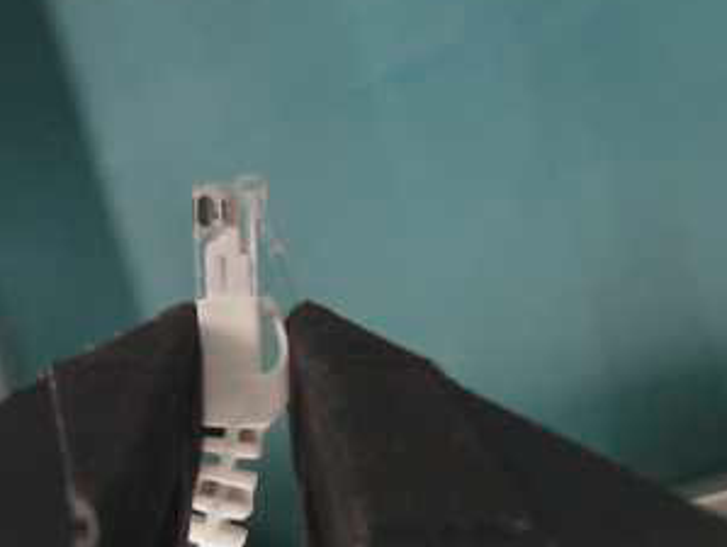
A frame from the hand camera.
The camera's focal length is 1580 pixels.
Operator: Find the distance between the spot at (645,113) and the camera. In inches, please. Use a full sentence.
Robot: The depth of the spot at (645,113) is 9.1 in.
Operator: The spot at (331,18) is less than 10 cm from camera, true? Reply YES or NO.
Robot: NO.
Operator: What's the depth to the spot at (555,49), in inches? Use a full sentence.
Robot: The spot at (555,49) appears at a camera distance of 9.1 in.
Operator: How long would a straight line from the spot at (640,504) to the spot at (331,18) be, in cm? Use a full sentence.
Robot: In the real scene, the spot at (640,504) and the spot at (331,18) are separated by 14.7 cm, point to point.
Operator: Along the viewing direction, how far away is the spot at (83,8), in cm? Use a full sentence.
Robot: The spot at (83,8) lies at roughly 23.3 cm from the camera.
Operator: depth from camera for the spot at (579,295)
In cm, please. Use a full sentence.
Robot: The spot at (579,295) is at a depth of 23.3 cm.
